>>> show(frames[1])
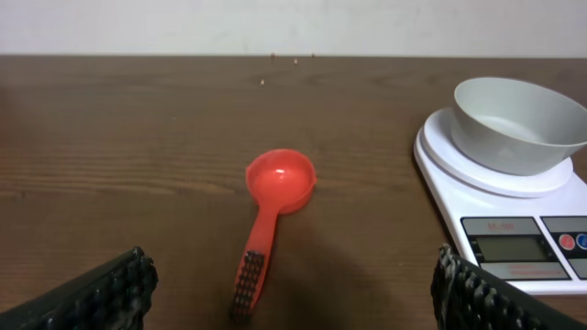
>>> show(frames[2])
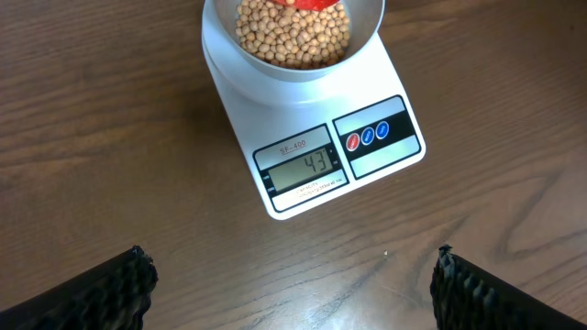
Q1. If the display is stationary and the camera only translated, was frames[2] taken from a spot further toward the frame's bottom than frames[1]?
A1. yes

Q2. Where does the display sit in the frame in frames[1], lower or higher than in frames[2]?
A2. lower

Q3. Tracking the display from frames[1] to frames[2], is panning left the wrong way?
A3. no

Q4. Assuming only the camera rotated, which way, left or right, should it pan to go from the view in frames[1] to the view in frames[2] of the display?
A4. right

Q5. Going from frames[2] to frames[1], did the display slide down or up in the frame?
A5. down

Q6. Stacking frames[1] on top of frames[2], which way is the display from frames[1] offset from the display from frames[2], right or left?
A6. right

